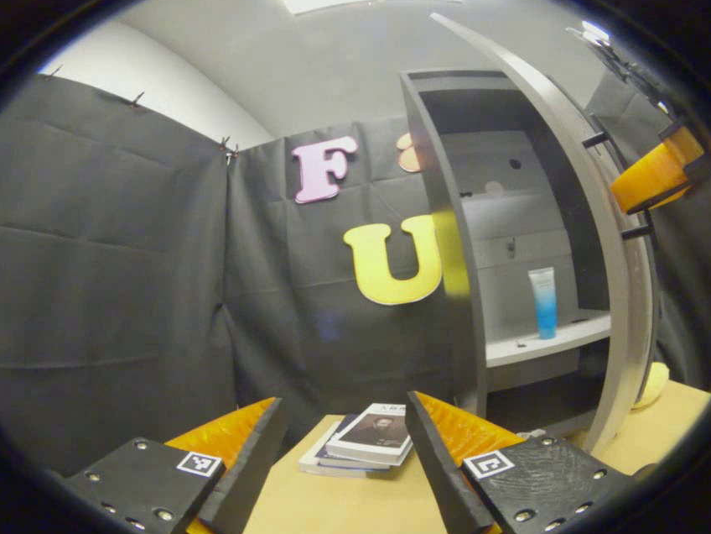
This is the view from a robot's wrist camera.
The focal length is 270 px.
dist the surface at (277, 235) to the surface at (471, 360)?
about 86.7 cm
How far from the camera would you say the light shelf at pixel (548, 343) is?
about 35.1 cm
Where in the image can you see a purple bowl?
This image doesn't seem to have a purple bowl in it.
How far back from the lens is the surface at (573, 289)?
about 55.4 cm
